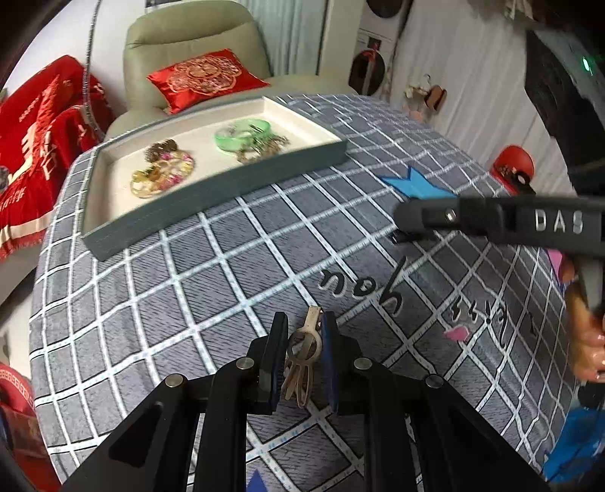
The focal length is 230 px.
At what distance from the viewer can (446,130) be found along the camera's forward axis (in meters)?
1.702

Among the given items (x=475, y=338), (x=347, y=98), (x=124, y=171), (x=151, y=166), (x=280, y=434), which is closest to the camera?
(x=280, y=434)

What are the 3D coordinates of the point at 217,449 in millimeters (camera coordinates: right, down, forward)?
(-22, 47, 40)

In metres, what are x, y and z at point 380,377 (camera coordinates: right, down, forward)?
(0.026, 0.040, 0.070)

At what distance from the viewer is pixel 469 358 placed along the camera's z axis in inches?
5.45

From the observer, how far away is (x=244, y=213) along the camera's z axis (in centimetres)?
20.0

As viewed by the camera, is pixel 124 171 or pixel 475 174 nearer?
pixel 124 171

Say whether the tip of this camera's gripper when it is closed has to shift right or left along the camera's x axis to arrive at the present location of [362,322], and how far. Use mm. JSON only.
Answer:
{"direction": "right", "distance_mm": 39}

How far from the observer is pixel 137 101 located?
67.2cm

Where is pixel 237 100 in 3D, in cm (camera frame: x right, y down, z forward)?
(-11.2, -26.1, 31.0)

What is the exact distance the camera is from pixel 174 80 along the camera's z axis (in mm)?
611

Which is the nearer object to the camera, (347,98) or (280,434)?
(280,434)

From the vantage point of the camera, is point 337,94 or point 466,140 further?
point 466,140

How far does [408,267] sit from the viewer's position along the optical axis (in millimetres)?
186

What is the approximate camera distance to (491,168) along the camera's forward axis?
117.1cm

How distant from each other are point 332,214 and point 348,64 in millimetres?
1447

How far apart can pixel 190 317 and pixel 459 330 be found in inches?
8.02

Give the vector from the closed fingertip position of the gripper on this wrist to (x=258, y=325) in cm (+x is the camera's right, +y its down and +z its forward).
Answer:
(-3.0, 0.8, 1.3)

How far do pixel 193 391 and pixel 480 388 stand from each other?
0.635 feet

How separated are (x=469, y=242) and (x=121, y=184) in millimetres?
417

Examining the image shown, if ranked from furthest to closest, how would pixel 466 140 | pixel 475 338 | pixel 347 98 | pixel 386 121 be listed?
pixel 466 140 > pixel 347 98 > pixel 386 121 > pixel 475 338

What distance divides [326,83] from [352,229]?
3.088 ft

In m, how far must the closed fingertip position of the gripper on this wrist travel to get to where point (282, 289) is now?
0.037

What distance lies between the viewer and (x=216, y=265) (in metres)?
0.166

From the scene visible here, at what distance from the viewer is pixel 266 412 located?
0.216 feet

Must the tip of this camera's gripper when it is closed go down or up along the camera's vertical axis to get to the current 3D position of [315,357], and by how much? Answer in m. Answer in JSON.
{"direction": "down", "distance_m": 0.019}

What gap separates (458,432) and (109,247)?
0.813 ft
